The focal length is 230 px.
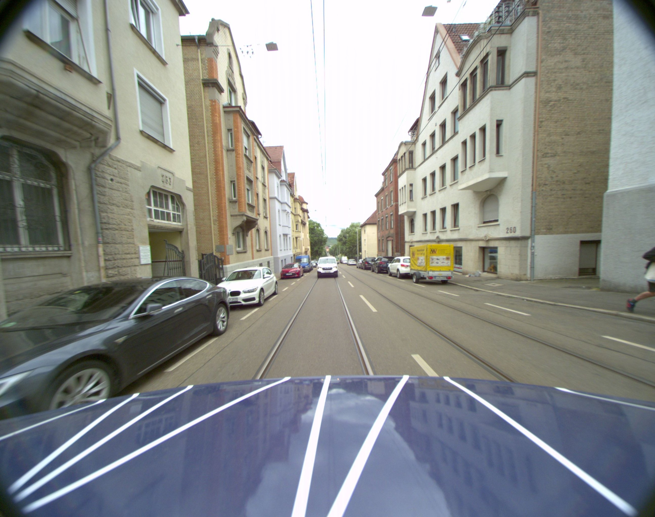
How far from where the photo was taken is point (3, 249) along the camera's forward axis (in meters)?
4.62

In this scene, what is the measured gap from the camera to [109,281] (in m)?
6.33

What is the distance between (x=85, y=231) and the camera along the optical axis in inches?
227

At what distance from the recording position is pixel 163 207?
9.10m

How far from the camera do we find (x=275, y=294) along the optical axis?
10.7 meters

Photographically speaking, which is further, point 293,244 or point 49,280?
point 293,244

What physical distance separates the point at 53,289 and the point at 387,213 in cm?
3316

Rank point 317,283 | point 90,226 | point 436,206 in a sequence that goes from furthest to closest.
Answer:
point 436,206
point 317,283
point 90,226

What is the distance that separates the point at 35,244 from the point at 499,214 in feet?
56.7

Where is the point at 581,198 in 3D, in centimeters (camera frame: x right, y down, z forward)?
(1146, -284, 1042)

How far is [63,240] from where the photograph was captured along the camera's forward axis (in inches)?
217

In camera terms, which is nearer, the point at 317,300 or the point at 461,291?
the point at 317,300

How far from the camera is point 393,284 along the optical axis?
13688mm

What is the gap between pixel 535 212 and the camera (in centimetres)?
1038

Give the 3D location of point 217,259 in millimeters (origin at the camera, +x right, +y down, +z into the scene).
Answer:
(-6519, -72, 13461)

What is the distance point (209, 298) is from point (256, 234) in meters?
15.2

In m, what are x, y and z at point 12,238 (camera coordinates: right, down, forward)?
(-6.53, -0.46, 4.75)

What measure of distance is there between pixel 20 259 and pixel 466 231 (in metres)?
18.4

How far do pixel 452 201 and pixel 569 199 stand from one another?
646cm

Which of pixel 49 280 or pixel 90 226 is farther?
pixel 90 226

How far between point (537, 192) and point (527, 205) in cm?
65

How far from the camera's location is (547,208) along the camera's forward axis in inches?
411

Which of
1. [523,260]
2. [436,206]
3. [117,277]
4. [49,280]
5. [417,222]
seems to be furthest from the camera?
[417,222]
